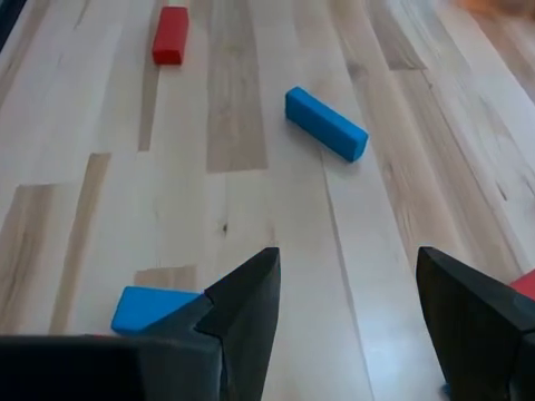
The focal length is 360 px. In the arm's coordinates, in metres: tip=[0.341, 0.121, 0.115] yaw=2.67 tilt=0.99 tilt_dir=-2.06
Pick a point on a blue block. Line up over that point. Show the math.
Blue block: pixel (341, 135)
Going straight down, the gripper lands at: (322, 360)
Offset right in the image ≈ 0.014 m
Offset up in the image ≈ 0.157 m
Image right, in the arm's axes = (cos(yaw), sin(yaw)) = (cos(2.67), sin(2.67)) = (-0.891, 0.454)
Image up, in the arm's axes = (-sin(yaw), cos(yaw)) = (-0.454, -0.891)
Move = offset right × image right + offset up × image up = 0.014 × (-0.891, 0.454) + 0.157 × (-0.454, -0.891) = (-0.084, -0.134) m
New position = tip + move = (0.341, 0.121) + (-0.084, -0.134) = (0.257, -0.013) m
Distance to move = √((-0.084)² + (-0.134)²) = 0.158 m
Already lined up (within 0.02 m)? 0.158 ≥ 0.02, so no
